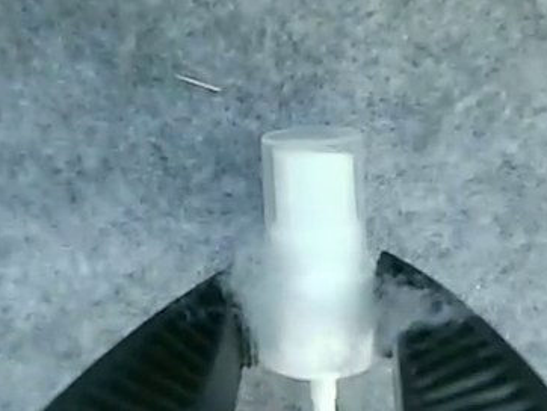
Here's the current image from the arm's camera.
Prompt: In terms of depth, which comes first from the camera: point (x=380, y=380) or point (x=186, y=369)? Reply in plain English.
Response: The nearer one is point (x=186, y=369).

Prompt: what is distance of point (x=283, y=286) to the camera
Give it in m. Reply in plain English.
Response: I'd say 0.111 metres.

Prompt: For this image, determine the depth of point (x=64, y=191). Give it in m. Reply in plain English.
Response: I'd say 0.119 metres.

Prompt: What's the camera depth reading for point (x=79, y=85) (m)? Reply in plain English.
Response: Approximately 0.113 metres.

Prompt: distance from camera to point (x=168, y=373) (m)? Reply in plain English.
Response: 0.102 metres from the camera.

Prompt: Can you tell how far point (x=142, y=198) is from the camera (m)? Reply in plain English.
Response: I'd estimate 0.119 metres.

